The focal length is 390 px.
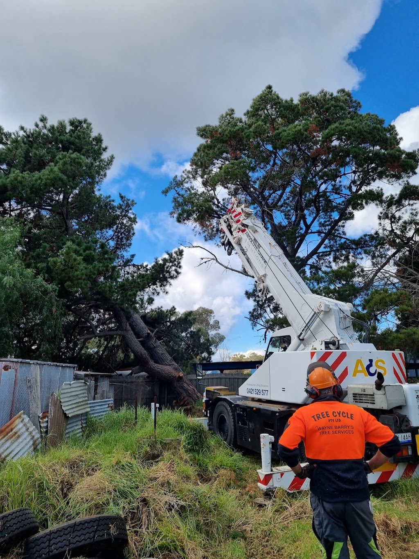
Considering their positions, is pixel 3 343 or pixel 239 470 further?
pixel 3 343

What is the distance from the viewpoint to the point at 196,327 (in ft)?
64.3

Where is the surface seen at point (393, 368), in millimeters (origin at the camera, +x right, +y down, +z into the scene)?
(3057, 1479, 6441)

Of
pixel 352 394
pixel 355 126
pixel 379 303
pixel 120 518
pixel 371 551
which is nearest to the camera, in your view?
pixel 371 551

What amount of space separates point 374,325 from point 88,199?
10.1 meters

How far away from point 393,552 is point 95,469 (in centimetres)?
306

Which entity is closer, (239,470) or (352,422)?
(352,422)

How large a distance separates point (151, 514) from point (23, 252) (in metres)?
10.0

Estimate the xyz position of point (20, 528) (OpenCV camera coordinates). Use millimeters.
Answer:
(-1491, 1961, 3053)

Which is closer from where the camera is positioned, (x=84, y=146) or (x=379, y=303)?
(x=379, y=303)

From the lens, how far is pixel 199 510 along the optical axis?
401 cm

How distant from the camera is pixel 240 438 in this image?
755cm

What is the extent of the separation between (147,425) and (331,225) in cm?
1142

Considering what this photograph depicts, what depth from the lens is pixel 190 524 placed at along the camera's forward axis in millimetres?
3768

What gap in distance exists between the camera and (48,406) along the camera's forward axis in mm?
6473

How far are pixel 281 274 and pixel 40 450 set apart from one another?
523 cm

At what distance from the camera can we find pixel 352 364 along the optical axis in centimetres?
607

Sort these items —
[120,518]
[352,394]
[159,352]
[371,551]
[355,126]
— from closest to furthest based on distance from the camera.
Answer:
[371,551] < [120,518] < [352,394] < [355,126] < [159,352]

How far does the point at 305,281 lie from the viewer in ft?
39.4

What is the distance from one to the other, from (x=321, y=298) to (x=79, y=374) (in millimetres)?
5734

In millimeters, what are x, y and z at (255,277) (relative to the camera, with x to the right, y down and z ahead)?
(1029, -37, 8719)

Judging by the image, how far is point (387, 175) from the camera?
44.6 feet

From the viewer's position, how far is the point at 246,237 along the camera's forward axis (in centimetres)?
896
